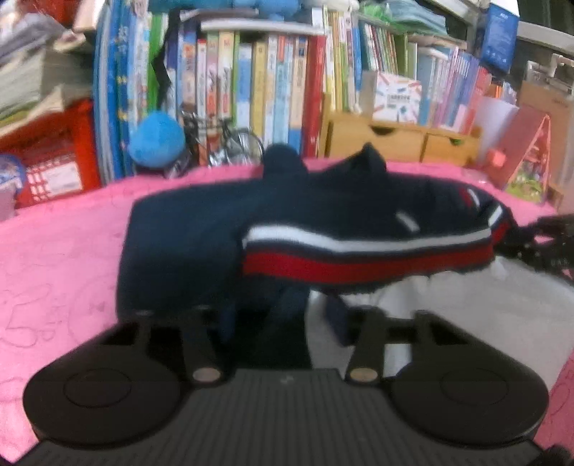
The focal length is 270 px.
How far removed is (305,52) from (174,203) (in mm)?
323

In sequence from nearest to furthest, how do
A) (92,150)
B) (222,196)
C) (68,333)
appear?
(68,333) < (222,196) < (92,150)

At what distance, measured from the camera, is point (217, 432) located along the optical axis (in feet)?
0.13

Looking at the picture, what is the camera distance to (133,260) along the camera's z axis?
18.1 cm

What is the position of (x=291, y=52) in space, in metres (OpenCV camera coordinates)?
(0.009, -0.290, 0.364)

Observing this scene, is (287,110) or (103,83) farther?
(287,110)

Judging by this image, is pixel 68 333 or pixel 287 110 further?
pixel 287 110

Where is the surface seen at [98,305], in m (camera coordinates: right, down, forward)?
(-0.140, 0.055, 0.158)

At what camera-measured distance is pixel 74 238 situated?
0.717 ft

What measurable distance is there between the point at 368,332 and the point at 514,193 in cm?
63.8

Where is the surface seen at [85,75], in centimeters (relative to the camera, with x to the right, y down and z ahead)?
(-27.5, -21.4, 23.9)

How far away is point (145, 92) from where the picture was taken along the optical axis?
0.30 meters

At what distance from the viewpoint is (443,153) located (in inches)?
20.30

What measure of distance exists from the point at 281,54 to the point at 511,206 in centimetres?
52.4

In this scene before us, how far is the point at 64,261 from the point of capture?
0.19 meters

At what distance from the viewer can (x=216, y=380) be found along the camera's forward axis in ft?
0.18

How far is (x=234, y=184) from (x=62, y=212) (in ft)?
0.78

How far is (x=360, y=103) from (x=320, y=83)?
0.12 metres

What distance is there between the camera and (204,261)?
18.6 cm

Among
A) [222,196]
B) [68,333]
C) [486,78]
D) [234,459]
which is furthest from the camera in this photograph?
[486,78]

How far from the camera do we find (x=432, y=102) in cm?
47.2

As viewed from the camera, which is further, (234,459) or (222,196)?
(222,196)

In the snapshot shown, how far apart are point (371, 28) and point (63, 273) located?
2.029ft
